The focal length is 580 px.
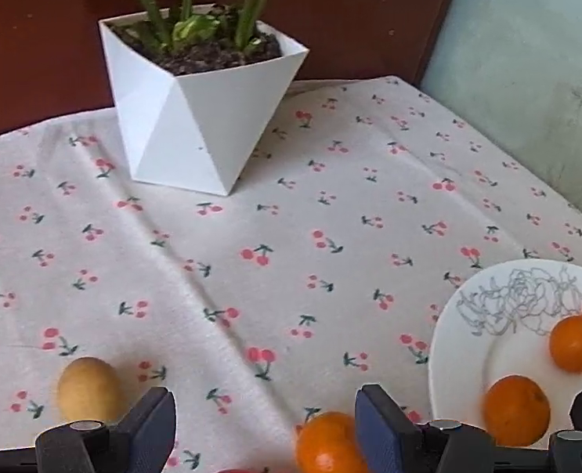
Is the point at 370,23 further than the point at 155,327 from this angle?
Yes

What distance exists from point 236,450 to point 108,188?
17.0 centimetres

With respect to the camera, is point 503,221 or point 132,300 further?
point 503,221

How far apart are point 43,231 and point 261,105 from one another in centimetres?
13.2

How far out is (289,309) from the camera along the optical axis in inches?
11.02

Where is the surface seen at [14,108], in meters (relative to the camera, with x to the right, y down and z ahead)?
(-0.166, -0.079, 0.321)

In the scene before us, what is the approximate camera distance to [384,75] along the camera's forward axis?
1.634ft

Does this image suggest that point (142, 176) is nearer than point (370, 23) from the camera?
Yes

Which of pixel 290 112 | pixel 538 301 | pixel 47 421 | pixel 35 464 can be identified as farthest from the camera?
pixel 290 112

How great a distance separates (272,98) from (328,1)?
14.2cm

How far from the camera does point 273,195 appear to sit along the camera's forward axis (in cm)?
34.5

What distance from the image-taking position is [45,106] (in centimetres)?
33.3

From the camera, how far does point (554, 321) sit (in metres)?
0.303

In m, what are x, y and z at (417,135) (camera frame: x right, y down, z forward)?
(0.095, -0.076, 0.431)

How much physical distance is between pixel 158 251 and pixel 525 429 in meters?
0.191

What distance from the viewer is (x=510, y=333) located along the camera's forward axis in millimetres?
287

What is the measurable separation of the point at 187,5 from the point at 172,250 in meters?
0.131

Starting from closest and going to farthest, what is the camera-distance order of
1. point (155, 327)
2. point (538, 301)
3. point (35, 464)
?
point (35, 464) → point (155, 327) → point (538, 301)

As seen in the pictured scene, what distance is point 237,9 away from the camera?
1.095 ft

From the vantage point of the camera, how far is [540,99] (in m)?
0.450

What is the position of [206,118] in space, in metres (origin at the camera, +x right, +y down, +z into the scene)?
(-0.042, -0.059, 0.286)

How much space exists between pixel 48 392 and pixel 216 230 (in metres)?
0.127

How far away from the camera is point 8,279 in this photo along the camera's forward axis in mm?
254
